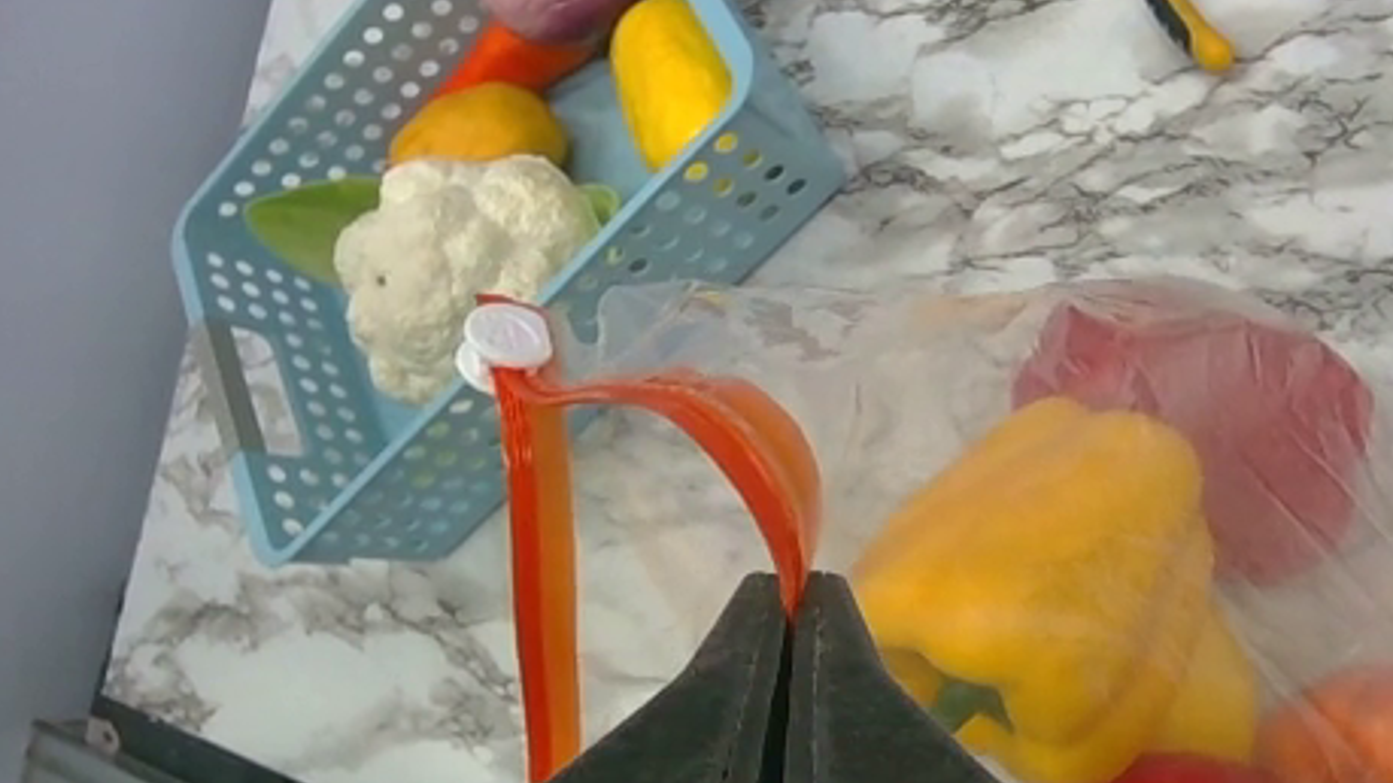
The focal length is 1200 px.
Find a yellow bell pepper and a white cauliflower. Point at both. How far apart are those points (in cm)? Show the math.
Yellow bell pepper: at (1033, 593), depth ≈ 24.5 cm
White cauliflower: at (459, 229), depth ≈ 47.0 cm
Gap in the image plane ≈ 22.4 cm
Depth gap = 47.0 − 24.5 = 22.5 cm
Distance = √(gap in the image plane² + depth gap²) = √(22.4² + 22.5²) = 31.7 cm
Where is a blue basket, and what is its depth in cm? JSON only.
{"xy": [393, 484], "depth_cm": 47.9}
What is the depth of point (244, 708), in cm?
61.9
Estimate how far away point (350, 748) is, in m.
0.569
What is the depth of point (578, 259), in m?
0.424
